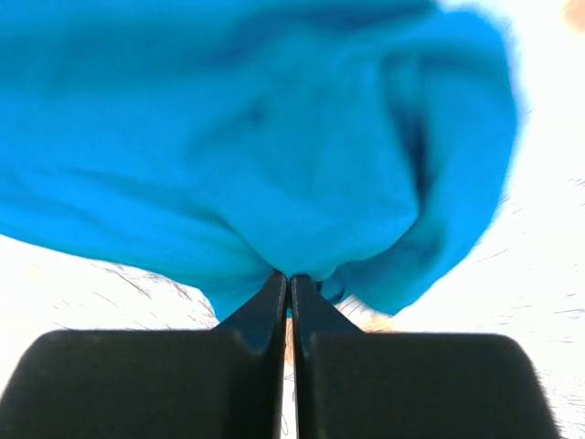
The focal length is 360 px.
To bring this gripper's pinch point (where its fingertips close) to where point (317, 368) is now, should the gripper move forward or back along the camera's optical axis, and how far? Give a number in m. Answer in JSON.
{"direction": "back", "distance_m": 0.117}

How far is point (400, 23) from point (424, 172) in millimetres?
80

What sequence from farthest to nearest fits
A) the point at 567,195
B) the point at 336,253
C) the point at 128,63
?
the point at 567,195
the point at 128,63
the point at 336,253

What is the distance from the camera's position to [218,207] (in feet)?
0.615

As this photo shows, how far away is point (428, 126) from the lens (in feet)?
0.625

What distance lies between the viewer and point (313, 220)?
0.591 feet

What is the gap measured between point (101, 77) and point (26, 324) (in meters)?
0.175

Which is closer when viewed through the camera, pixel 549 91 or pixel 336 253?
pixel 336 253

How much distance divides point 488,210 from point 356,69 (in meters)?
0.108

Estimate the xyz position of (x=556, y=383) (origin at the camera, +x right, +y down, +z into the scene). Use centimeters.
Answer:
(15.3, 9.3, 20.7)

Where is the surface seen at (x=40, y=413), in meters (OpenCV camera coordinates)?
(-0.021, 0.016, 0.029)

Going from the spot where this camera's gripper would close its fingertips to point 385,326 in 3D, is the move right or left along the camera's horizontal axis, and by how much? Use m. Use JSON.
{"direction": "right", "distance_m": 0.058}

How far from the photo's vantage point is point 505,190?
218 mm

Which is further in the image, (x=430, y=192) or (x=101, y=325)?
(x=101, y=325)

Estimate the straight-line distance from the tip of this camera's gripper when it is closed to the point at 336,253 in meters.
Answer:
0.033

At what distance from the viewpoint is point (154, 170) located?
0.196 meters

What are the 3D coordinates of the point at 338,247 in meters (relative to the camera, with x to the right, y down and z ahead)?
(0.022, 0.011, 0.174)

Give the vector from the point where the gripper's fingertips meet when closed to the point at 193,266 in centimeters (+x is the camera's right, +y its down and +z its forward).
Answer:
(-5.0, 0.3, 3.7)

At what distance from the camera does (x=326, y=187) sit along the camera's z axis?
18.8 centimetres

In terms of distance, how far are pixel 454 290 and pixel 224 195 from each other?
0.485 ft

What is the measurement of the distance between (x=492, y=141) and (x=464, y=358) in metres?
0.195

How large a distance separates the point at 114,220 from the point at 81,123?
0.194ft

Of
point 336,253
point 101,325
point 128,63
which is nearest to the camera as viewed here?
point 336,253

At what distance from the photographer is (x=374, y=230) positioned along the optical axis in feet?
0.576

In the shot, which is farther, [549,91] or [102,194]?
[549,91]

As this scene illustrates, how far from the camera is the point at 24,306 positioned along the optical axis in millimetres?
245

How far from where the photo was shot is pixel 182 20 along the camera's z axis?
0.611 feet
